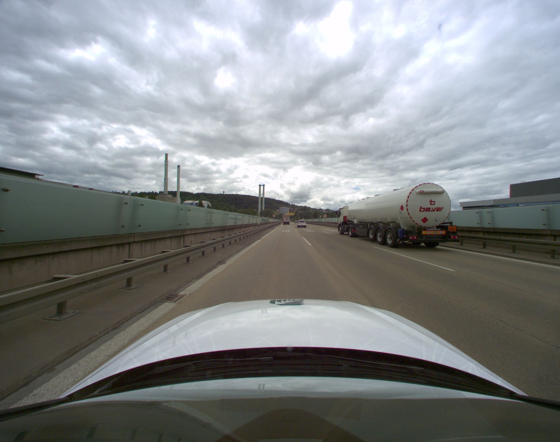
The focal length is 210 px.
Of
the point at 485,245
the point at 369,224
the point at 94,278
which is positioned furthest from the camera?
the point at 369,224

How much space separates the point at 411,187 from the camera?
10606 mm

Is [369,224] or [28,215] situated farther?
[369,224]

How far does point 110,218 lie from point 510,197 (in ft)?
278

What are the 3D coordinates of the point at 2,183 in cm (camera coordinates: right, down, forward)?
(-424, -55, 316)

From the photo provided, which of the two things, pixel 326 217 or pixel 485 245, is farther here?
pixel 326 217

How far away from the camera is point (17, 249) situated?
3.21 m

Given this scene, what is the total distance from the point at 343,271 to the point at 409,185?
8454mm

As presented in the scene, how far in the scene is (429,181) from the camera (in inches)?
384

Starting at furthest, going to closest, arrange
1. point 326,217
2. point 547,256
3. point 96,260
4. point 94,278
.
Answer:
point 326,217 > point 547,256 > point 96,260 > point 94,278

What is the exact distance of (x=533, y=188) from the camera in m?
59.1

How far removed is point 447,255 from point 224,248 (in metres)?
10.1

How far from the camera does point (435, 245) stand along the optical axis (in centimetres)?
1127

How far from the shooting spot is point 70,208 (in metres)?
4.08

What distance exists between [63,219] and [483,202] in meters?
89.5

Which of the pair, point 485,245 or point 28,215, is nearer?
point 28,215

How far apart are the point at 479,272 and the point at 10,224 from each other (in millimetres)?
10303

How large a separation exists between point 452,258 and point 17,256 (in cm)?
1179

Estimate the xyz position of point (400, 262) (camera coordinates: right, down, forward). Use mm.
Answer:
(4123, 1509, 7414)

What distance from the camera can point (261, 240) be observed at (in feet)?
54.3

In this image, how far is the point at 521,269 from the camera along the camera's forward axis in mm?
6321

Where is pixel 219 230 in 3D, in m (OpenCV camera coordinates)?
(-4.11, 0.68, 13.29)

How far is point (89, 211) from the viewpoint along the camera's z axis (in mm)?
4553
